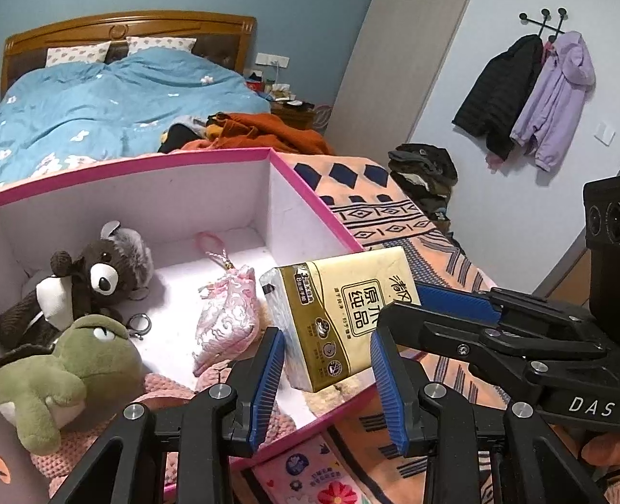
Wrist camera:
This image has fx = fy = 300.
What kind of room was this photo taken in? A bedroom
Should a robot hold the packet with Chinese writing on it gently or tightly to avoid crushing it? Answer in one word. Gently
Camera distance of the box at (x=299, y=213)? 0.265 m
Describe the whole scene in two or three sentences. A black gripper with blue pads is at a gold and white packet with Chinese writing, over an open white box with pink edges that holds soft toys and a pink embroidered pouch. Behind it is a bed with a wooden headboard and blue bedding. A black jacket and a lilac one hang on the wall to the right.
